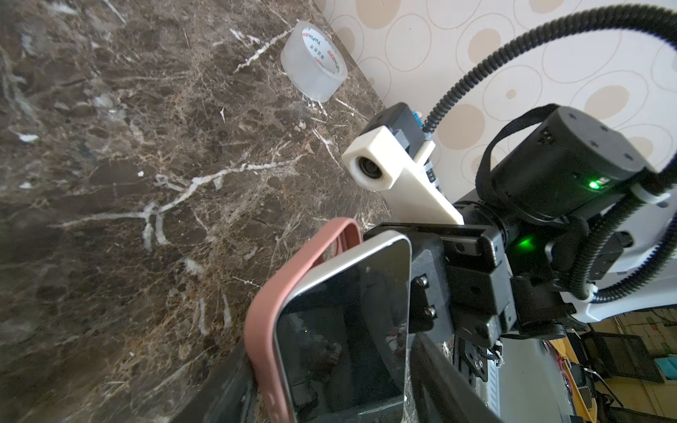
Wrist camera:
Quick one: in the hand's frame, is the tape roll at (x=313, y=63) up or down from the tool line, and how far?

You'd move 112 mm up.

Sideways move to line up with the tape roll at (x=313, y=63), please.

25 mm left, more or less.

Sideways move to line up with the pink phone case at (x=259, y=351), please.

22 mm left, more or less.

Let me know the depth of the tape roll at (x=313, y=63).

It's roughly 330 mm from the lens.

